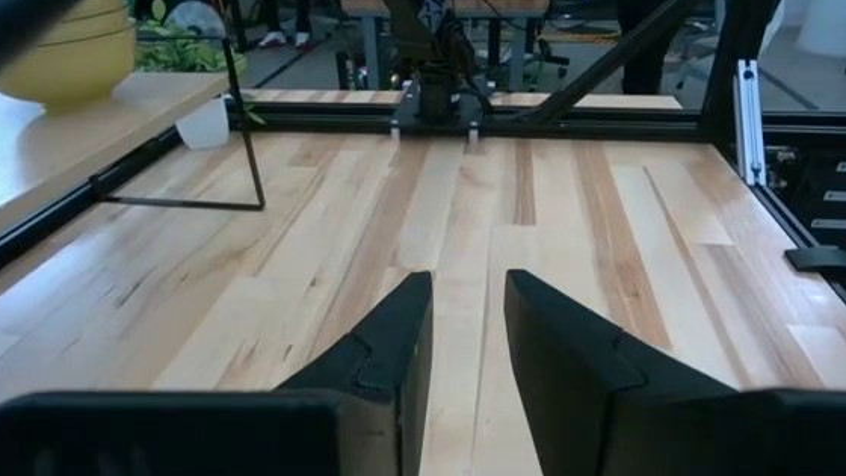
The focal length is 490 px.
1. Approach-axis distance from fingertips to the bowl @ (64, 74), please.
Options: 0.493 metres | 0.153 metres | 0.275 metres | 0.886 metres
0.275 metres
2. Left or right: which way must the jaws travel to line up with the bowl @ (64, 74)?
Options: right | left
left
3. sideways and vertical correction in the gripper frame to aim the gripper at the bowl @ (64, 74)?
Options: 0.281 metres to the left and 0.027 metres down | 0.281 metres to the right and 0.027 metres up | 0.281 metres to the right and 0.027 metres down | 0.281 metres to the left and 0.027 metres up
0.281 metres to the left and 0.027 metres up
